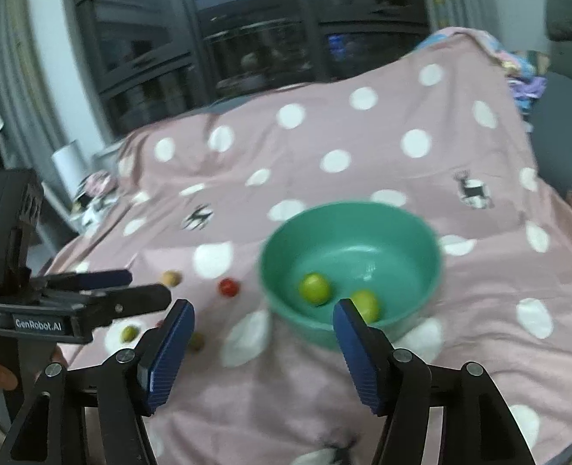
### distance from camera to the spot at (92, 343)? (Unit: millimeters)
293 mm, roughly.

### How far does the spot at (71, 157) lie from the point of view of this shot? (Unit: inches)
37.3 in, roughly.

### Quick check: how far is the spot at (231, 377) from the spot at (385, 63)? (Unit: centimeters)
The distance is about 150.7 cm.

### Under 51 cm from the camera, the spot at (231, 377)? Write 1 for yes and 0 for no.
1

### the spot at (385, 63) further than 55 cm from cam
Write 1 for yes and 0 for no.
1

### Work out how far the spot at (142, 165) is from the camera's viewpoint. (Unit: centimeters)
It's about 73.2 cm away.

